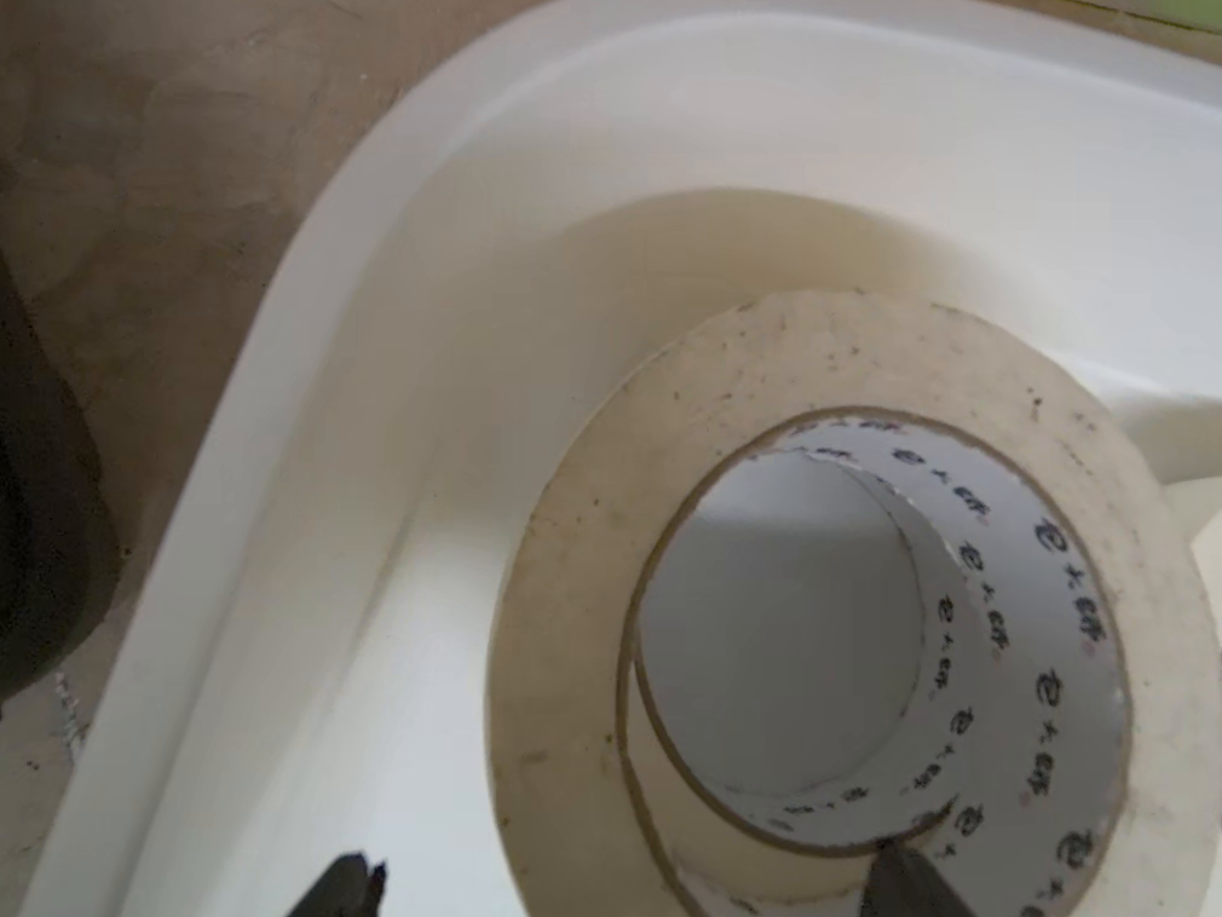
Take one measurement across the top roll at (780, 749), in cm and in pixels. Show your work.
Real size ≈ 11.4 cm
Opposite edges: (513, 882), (1187, 547)
Size in the image = √((1187 − 513)² + (882 − 547)²) = 753 px
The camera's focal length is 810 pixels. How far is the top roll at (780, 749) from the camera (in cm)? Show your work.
Depth = focal length × real size ÷ size in the image = 810 × 11.4 ÷ 753 = 12.3 cm
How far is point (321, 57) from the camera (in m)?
0.198
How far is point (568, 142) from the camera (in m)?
0.120
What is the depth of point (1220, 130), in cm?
12.9
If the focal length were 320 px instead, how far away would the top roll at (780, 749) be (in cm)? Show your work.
Depth = focal length × real size ÷ size in the image = 320 × 11.4 ÷ 753 = 4.8 cm
